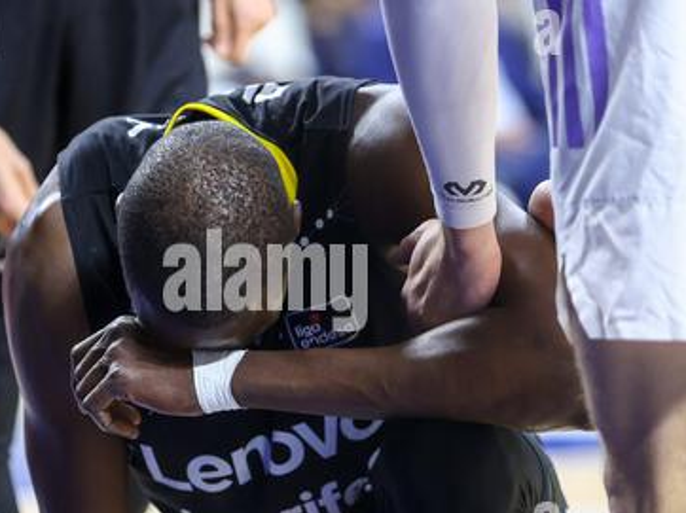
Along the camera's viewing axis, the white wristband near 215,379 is 2.71 m out.
